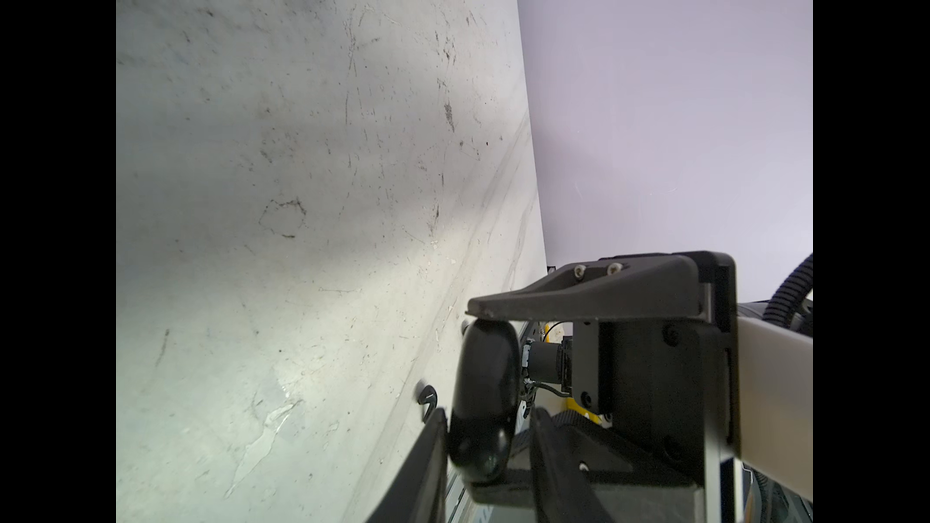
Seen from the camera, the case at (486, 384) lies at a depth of 89mm.
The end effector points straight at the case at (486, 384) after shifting 1mm left and 16mm up.
